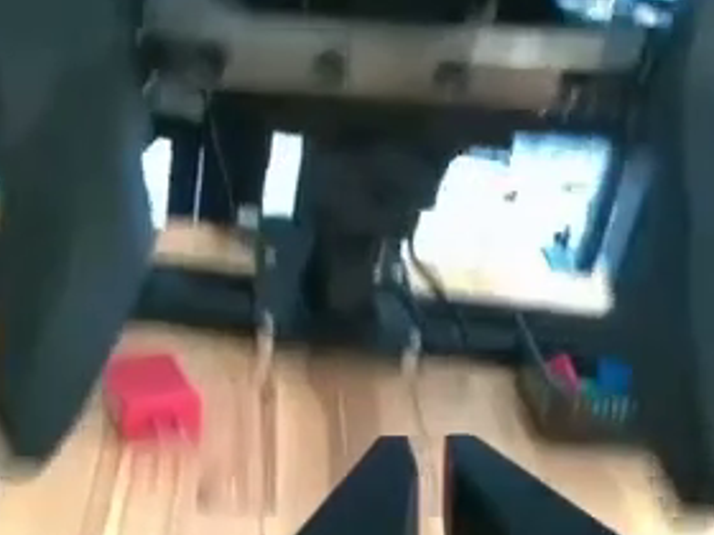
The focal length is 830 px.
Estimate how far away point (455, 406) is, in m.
0.58
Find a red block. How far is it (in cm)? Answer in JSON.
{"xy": [149, 398], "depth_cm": 48.1}
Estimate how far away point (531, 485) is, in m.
0.09
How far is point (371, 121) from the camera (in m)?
0.15
